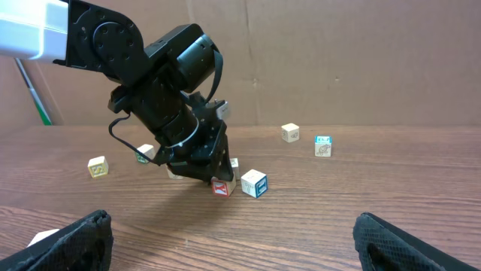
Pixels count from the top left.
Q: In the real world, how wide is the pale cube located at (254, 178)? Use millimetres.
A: 46 mm
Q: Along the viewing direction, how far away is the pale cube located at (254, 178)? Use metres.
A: I'd estimate 0.390 m.
